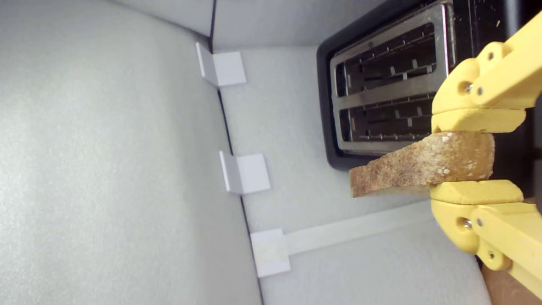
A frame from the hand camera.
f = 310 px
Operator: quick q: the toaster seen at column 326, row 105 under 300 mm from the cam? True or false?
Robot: False.
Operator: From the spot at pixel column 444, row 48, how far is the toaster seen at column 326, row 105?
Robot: About 249 mm.
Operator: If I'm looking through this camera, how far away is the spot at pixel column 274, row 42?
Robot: About 691 mm.
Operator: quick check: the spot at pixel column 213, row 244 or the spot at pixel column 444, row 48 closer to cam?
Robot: The spot at pixel column 444, row 48.
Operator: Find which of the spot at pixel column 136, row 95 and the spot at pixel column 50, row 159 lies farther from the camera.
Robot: The spot at pixel column 136, row 95.
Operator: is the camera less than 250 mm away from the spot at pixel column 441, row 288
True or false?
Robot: False.
